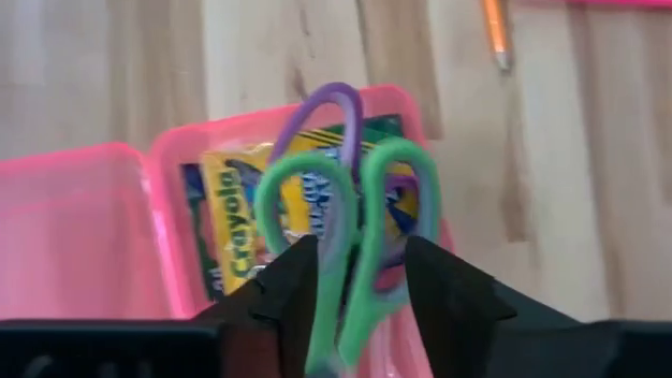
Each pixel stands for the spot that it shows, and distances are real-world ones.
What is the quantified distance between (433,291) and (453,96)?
146 millimetres

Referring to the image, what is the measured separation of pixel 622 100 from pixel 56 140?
1.055 feet

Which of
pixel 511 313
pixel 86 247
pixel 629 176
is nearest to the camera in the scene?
pixel 511 313

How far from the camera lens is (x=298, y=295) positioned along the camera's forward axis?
0.241 feet

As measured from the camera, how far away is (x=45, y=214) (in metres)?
0.181

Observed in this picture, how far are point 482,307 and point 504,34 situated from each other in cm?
19.3

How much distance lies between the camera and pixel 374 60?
0.197 metres

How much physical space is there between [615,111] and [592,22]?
0.055 m

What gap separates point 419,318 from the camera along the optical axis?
0.304 feet

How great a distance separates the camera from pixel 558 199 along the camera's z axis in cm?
19.7

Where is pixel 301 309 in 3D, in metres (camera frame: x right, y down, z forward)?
(-0.008, 0.027, 0.077)

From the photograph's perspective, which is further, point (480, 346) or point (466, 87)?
point (466, 87)

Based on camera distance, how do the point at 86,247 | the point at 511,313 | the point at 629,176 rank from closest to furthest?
the point at 511,313 → the point at 86,247 → the point at 629,176

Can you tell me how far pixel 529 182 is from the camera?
19.7 centimetres

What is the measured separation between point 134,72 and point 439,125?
0.171 m

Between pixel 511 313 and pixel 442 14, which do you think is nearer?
pixel 511 313

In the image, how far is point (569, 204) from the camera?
0.648ft

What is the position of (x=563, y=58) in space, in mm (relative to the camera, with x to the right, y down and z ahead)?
(135, -77, 204)

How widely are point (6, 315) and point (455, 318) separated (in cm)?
22.3

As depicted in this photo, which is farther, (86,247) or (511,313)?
(86,247)

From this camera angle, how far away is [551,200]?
197mm

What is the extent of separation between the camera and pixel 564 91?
0.203 meters

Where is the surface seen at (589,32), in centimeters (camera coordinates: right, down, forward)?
(15.2, -9.3, 20.6)
